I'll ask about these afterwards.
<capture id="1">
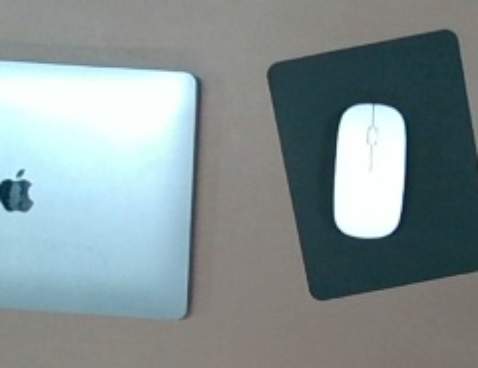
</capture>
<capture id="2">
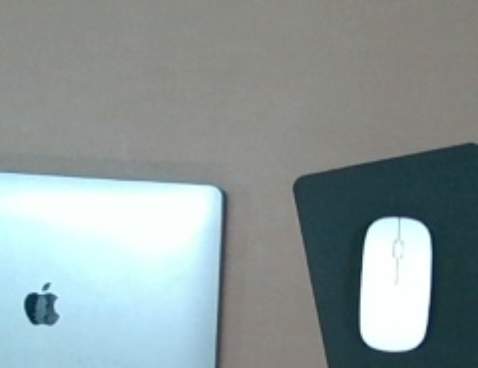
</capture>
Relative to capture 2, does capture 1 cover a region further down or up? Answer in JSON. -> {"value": "down"}
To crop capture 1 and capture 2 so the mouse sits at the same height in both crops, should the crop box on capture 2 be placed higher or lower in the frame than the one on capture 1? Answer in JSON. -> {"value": "lower"}
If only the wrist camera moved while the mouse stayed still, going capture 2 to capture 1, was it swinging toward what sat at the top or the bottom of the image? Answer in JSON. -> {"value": "the bottom"}
